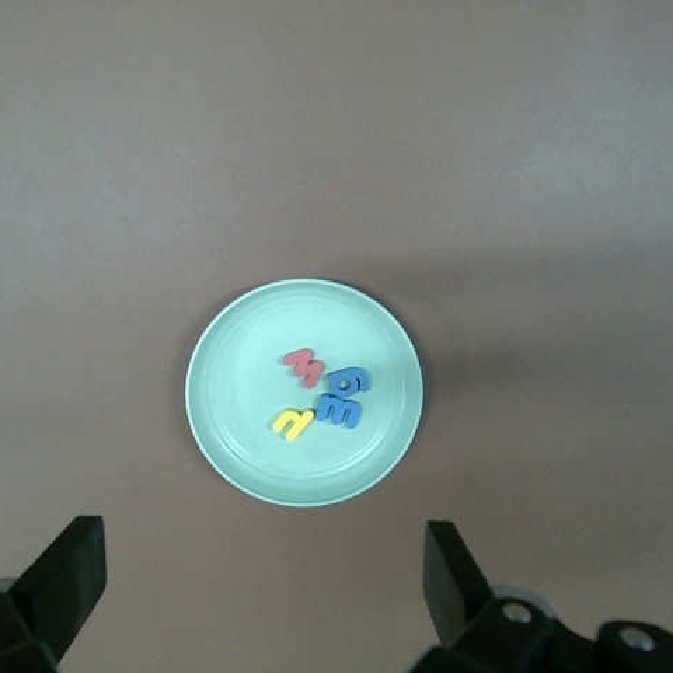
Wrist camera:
Set the gripper width for the green plate at pixel (241, 386): how wide is it in meters? -> The green plate at pixel (241, 386) is roughly 0.200 metres across.
Can you tell how far the green plate at pixel (241, 386) is from the camera in meters? -> The green plate at pixel (241, 386) lies at roughly 0.477 metres from the camera.
Need depth of the yellow foam small letter at pixel (288, 417) from the camera. Give it in meters. -> The camera sees the yellow foam small letter at pixel (288, 417) at a depth of 0.479 metres.
